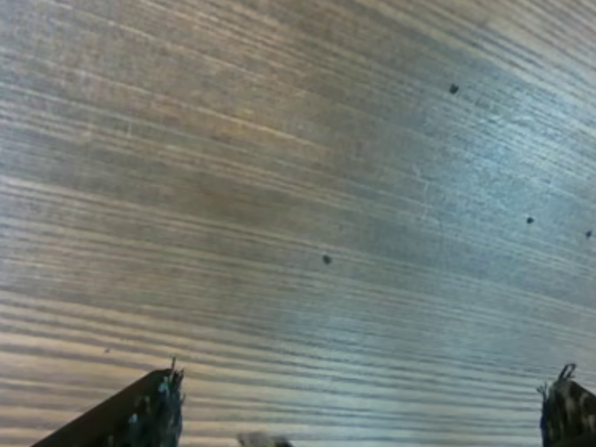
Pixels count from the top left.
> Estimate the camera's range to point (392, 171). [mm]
Point (392, 171) sits about 181 millimeters away.
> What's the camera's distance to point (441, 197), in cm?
I'd say 19 centimeters.
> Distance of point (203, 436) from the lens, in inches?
Approximately 9 inches.
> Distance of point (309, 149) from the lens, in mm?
It's 170 millimeters away.
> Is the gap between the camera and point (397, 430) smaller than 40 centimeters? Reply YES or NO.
YES
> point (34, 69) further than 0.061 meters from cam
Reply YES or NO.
YES
